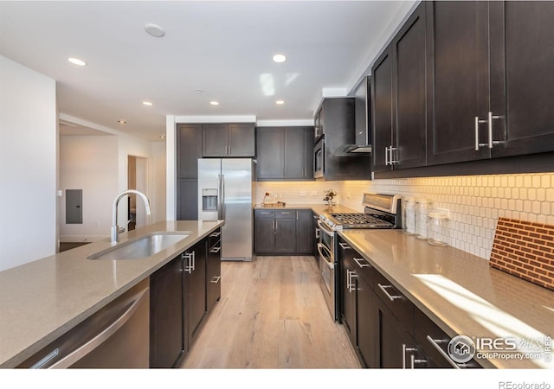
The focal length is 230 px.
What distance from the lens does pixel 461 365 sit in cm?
67

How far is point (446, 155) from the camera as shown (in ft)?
3.66

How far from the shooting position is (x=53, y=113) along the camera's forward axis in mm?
2934

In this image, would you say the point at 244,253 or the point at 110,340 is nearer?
the point at 110,340

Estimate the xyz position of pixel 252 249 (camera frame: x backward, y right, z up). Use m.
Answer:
(-4.31, -0.45, -1.01)

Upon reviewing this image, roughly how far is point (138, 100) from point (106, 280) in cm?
351

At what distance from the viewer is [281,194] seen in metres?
5.09

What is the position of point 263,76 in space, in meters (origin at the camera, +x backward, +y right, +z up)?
(-2.85, -0.16, 1.43)

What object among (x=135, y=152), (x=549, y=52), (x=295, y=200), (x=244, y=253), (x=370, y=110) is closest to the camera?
(x=549, y=52)

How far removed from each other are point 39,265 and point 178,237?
3.21 feet

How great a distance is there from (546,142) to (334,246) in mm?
1695

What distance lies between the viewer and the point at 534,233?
0.99 meters

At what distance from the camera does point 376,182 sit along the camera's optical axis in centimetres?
291

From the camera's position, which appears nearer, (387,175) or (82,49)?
(387,175)

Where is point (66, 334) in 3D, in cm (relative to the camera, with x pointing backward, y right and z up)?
(-77, -69, -46)

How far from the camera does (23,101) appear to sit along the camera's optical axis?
8.68 feet

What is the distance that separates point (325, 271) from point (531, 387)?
218 centimetres

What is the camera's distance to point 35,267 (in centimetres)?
117

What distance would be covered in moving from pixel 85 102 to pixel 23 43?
5.57ft

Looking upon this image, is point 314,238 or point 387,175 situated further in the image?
point 314,238

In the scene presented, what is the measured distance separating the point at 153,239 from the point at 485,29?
8.03 feet

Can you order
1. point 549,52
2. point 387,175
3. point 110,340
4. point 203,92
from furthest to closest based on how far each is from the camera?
point 203,92 → point 387,175 → point 110,340 → point 549,52

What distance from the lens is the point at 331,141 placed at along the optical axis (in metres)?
3.21
